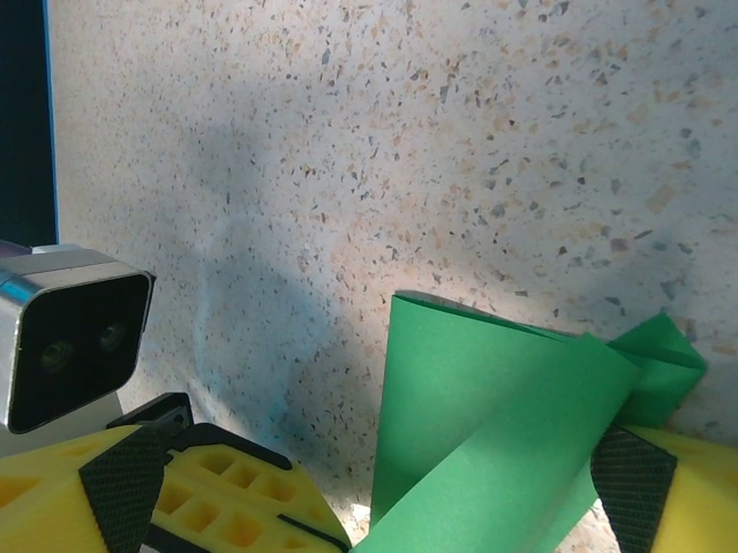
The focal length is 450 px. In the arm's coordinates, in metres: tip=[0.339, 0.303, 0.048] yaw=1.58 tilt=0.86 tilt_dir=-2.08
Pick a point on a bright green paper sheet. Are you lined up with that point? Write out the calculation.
Bright green paper sheet: pixel (509, 437)
Spot straight below the gripper: (474, 405)
Offset right in the picture ≈ 0.019 m
Offset up in the picture ≈ 0.002 m
Picture right, in the arm's axes = (cos(yaw), sin(yaw)) = (cos(1.58), sin(1.58)) = (-0.009, 1.000)
Picture up, in the arm's axes = (-sin(yaw), cos(yaw)) = (-1.000, -0.009)
Move = offset right × picture right + offset up × picture up = 0.019 × (-0.009, 1.000) + 0.002 × (-1.000, -0.009) = (-0.002, 0.019) m
New position = tip + move = (0.339, 0.303) + (-0.002, 0.019) = (0.337, 0.322) m
Length of the move = √((-0.002)² + 0.019²) = 0.019 m
Lined up (within 0.02 m)? 0.019 < 0.02, so yes
